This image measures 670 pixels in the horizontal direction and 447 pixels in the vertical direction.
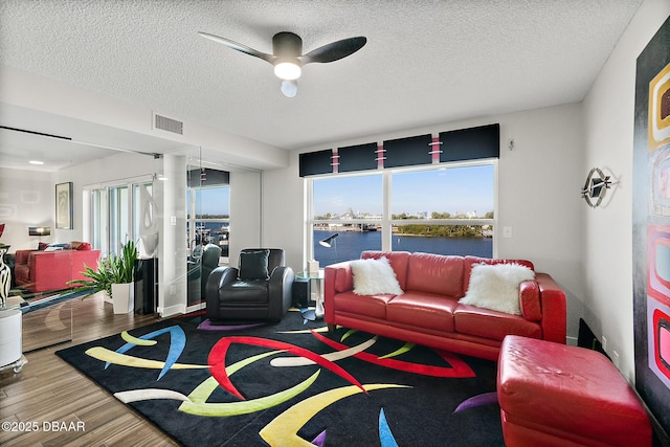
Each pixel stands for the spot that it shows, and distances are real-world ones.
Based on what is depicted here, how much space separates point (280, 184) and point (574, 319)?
14.3ft

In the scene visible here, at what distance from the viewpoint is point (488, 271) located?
2879mm

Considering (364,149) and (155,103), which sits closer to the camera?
(155,103)

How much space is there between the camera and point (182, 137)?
3.54 metres

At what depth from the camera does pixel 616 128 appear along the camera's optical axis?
2.10m

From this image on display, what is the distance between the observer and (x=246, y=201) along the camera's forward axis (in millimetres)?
5266

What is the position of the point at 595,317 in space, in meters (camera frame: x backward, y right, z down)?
(-2.57, 2.26, 0.82)

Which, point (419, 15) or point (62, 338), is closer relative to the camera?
point (419, 15)

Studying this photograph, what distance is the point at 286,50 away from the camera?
74.7 inches

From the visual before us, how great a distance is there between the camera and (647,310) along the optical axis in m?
1.56

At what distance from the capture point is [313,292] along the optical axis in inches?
189

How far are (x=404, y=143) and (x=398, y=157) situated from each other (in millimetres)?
194

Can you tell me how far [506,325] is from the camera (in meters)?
2.39

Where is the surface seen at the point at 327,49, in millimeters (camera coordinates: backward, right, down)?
(-1767, -47, -1035)

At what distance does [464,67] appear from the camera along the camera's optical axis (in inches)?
93.1

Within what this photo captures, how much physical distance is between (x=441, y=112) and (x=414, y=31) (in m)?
1.61

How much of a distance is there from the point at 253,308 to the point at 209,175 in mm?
2259

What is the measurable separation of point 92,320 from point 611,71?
5744 millimetres

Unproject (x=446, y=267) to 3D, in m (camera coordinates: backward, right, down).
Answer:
(-3.31, 1.24, 0.49)

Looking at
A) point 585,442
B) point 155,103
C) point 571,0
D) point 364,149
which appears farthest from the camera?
point 364,149

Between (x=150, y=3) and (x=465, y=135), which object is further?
(x=465, y=135)

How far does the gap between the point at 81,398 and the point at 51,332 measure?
1.57 metres

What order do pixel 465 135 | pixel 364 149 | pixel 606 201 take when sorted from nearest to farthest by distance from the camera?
pixel 606 201, pixel 465 135, pixel 364 149
